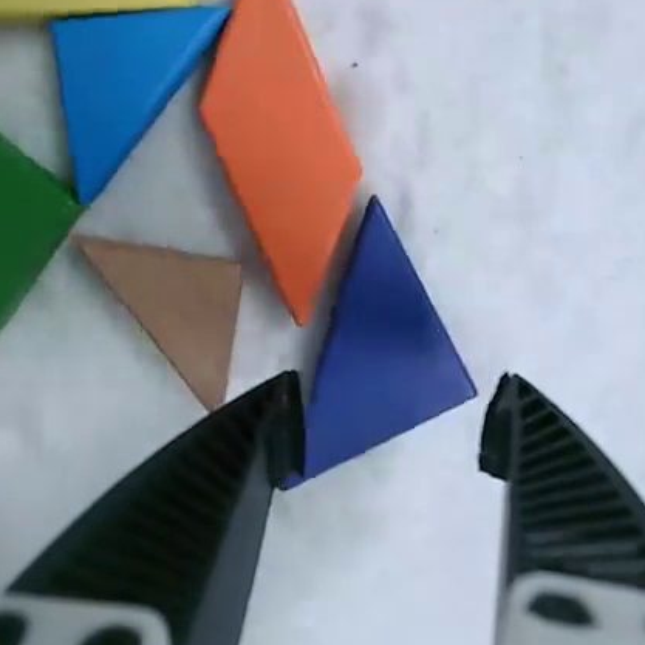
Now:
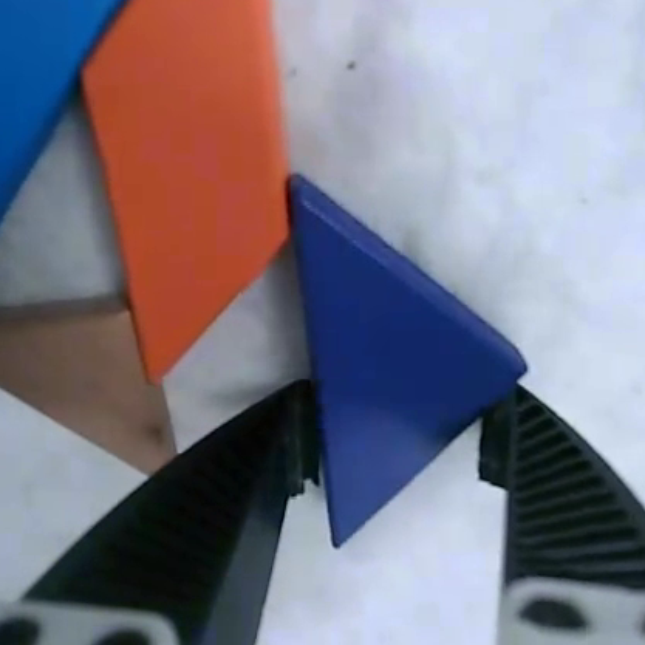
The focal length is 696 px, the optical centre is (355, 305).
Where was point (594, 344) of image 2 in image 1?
[545, 274]
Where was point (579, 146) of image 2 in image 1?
[516, 120]
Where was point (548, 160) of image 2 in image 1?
[495, 130]
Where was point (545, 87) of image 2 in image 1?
[488, 79]
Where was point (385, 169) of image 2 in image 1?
[381, 140]
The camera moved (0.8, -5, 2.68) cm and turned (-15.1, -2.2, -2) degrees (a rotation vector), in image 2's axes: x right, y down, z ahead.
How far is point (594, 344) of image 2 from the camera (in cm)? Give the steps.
Same point in image 1: (545, 274)
Lens distortion: small
Corrected for the turn = (545, 274) rotated by (15.1, 2.2, 2) degrees = (588, 90)
Parallax in y = 90 - 344 = -254 px
Pixels from centre = 90 - 305 = -215 px
Depth = (focal length · move down - pixels from centre · move ahead) / parallax = (696 · (-5) - (-215) · 2.68) / (-254) = (-3480 - (-576.2)) / (-254) = -2903.8 / (-254) = 11.4 cm
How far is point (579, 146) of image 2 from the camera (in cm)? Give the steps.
Same point in image 1: (516, 120)
Lens distortion: small
Corrected for the turn = (516, 120) rotated by (15.1, 2.2, 2) degrees = (576, -93)
Parallax in y = -93 - 146 = -239 px
Pixels from centre = -93 - 305 = -398 px
Depth = (focal length · move down - pixels from centre · move ahead) / parallax = (696 · (-5) - (-398) · 2.68) / (-239) = (-3480 - (-1066.64)) / (-239) = -2413.36 / (-239) = 10.1 cm
